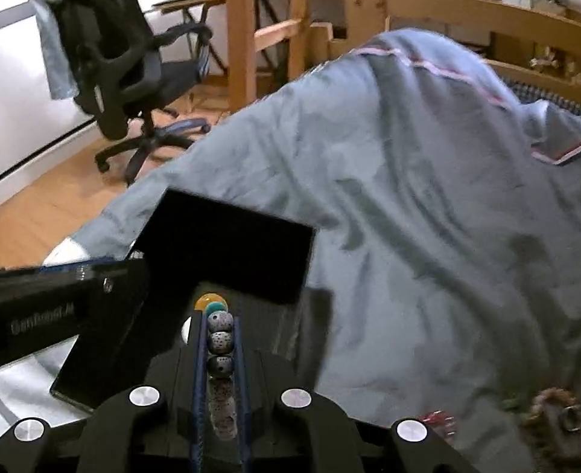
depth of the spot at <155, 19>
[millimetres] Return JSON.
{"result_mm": 1778}
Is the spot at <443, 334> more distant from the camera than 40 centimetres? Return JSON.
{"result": false}
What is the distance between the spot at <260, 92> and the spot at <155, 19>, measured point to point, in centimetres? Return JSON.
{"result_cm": 78.3}
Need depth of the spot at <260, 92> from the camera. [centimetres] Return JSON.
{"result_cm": 219.3}
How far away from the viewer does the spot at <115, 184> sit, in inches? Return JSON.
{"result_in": 60.1}
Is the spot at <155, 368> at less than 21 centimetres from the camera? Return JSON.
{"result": true}
